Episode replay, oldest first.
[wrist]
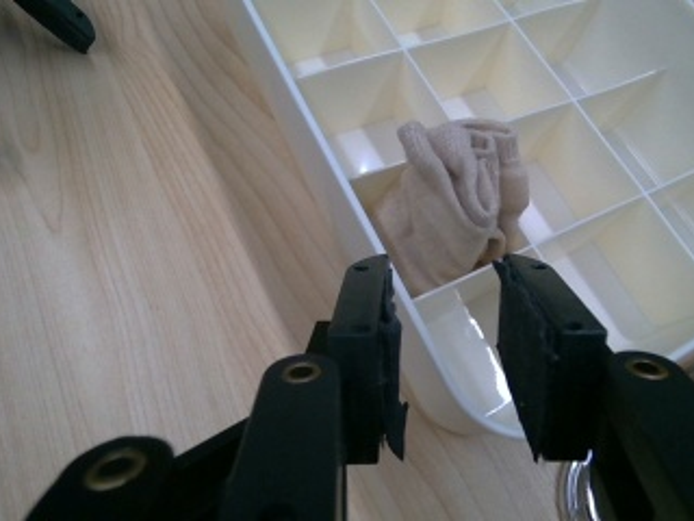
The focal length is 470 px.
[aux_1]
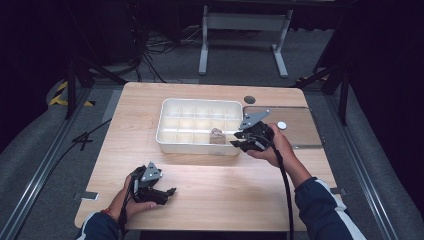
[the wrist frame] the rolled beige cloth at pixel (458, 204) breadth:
6.3 cm.
